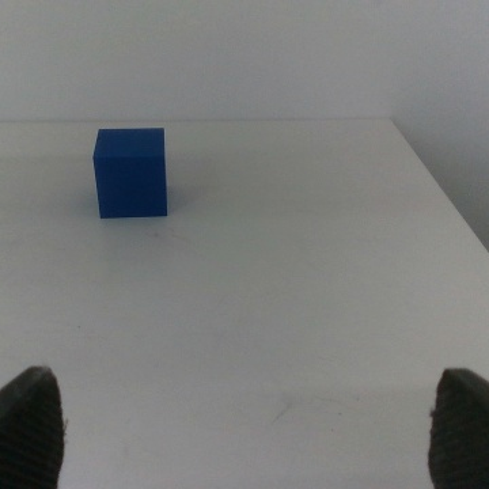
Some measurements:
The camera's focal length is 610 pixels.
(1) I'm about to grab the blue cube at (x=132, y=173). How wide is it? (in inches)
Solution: My estimate is 2.0 inches.
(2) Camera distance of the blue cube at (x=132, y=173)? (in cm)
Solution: The camera is 44.9 centimeters from the blue cube at (x=132, y=173).
